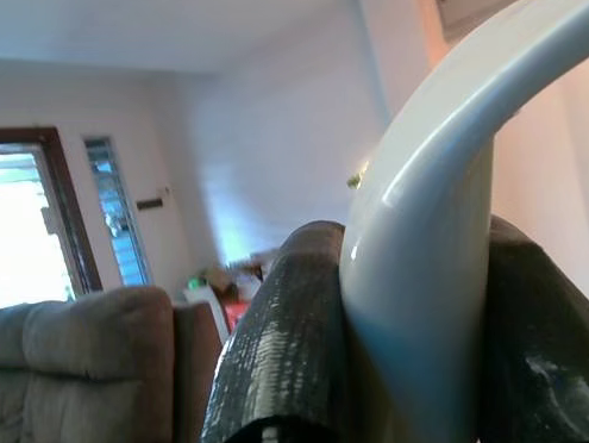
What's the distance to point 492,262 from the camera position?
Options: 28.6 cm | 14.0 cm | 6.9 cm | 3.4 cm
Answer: 6.9 cm
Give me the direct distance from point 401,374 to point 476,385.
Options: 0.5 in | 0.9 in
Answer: 0.5 in
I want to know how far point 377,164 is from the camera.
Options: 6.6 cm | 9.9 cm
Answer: 6.6 cm
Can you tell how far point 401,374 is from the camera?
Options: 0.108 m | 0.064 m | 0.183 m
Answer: 0.064 m
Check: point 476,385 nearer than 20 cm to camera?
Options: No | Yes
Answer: Yes
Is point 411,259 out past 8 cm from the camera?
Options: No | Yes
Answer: No
